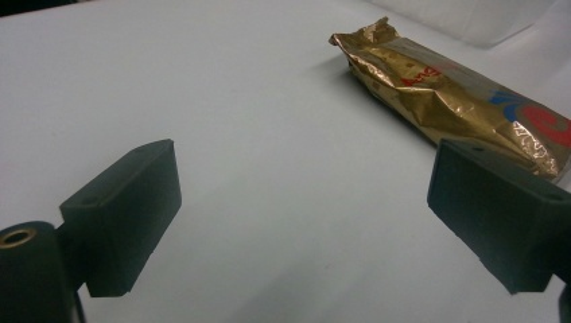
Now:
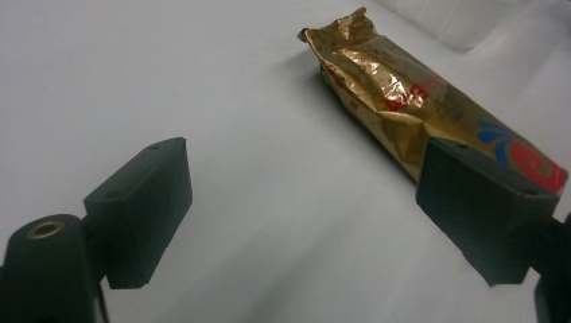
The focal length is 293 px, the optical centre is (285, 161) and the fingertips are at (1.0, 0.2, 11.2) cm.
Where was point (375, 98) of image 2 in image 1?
[393, 78]
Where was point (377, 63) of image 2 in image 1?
[396, 55]
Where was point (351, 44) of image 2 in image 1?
[375, 44]
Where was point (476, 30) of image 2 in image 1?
[495, 26]
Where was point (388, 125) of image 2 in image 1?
[405, 97]
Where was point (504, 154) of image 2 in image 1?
[513, 113]
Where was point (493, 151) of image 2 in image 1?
[501, 111]
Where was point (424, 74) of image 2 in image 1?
[439, 60]
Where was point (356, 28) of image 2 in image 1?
[379, 33]
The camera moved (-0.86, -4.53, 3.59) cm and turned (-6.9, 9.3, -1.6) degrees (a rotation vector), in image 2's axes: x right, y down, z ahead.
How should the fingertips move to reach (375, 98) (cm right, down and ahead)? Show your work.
Same point in image 1: (393, 78)
Lens distortion: small
Corrected for the turn = (393, 78) rotated by (6.9, -9.3, 1.6) degrees = (348, 46)
Shift in y = 46 - 98 = -52 px
Pixels from centre = 46 - 161 = -115 px
Depth = (focal length * move down - pixels from centre * move ahead) / shift = (293 * (-4.53) - (-115) * 3.59) / (-52) = (-1327.29 - (-412.85)) / (-52) = -914.44 / (-52) = 17.6 cm
Right of the camera = (x - centre x) * depth / focal length = (375 - 285) * 17.6 / 293 = 5.4 cm
Down from the camera = (y - centre y) * depth / focal length = (98 - 161) * 17.6 / 293 = -3.8 cm
From the fingertips = (right, down, depth) - fingertips = (5.4, -3.8, 17.6) - (1.0, 0.2, 11.2) = (4.4, -4.0, 6.4) cm
Between the fingers? no
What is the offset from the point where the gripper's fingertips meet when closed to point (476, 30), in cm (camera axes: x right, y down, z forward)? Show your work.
Same point in image 1: (495, 26)
Lens distortion: small
Corrected for the turn = (495, 26) rotated by (6.9, -9.3, 1.6) degrees = (444, 2)
Shift in x = 444 - 476 = -32 px
Pixels from centre = 444 - 285 = 159 px
Depth = (focal length * move right - pixels from centre * move ahead) / shift = (293 * (-0.86) - 159 * 3.59) / (-32) = (-251.98 - 570.81) / (-32) = -822.79 / (-32) = 25.7 cm
Right of the camera ≈ 16.9 cm
Down from the camera ≈ -11.7 cm
From the fingertips = (right, down, depth) - fingertips = (16.9, -11.7, 25.7) - (1.0, 0.2, 11.2) = (15.9, -11.9, 14.5) cm
Between the fingers? no
